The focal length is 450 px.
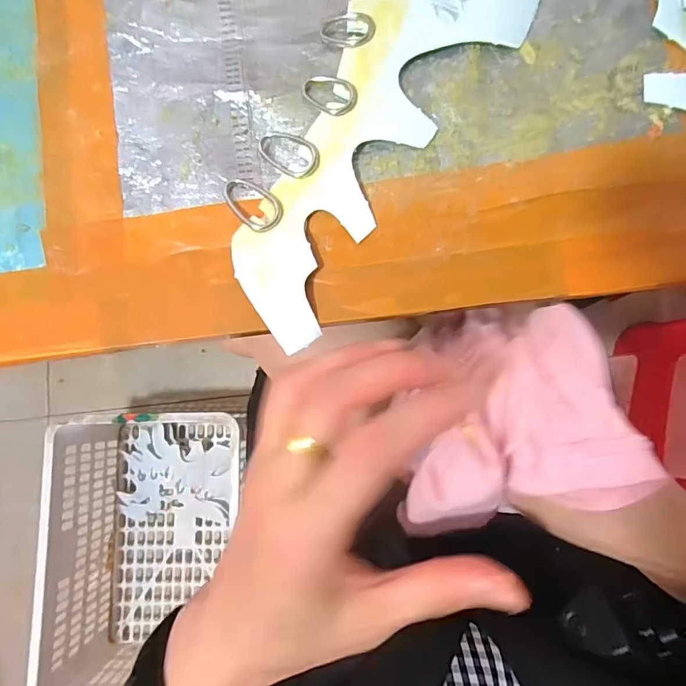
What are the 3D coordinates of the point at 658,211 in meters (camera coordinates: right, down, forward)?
(0.157, -0.066, 0.226)

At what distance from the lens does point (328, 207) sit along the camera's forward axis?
0.748ft

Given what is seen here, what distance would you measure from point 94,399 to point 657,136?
107.6 cm

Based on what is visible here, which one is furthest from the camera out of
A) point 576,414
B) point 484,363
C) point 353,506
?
point 484,363

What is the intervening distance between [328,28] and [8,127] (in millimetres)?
179

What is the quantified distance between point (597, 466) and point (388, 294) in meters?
0.118

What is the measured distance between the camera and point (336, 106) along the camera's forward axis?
9.28 inches

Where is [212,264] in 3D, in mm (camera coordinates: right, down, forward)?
(-68, -41, 236)

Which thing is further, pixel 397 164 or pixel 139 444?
pixel 139 444

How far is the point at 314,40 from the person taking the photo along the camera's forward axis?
0.806ft

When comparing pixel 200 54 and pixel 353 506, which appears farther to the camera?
pixel 200 54

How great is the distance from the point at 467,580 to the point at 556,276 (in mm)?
147

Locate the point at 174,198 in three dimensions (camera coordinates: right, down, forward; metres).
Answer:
(-0.088, -0.075, 0.236)

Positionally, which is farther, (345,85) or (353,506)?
(345,85)

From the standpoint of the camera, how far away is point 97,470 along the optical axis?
0.854 metres

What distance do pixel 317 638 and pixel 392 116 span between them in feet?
0.781

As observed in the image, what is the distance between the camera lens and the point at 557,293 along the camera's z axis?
22.7 cm

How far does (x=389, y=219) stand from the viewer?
0.230 metres

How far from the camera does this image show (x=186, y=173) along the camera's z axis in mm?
236

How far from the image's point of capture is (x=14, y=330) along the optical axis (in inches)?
9.16

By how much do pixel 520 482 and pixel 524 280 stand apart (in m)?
0.098

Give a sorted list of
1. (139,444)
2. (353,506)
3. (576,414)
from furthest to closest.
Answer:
(139,444) → (576,414) → (353,506)

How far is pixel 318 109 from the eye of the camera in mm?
236
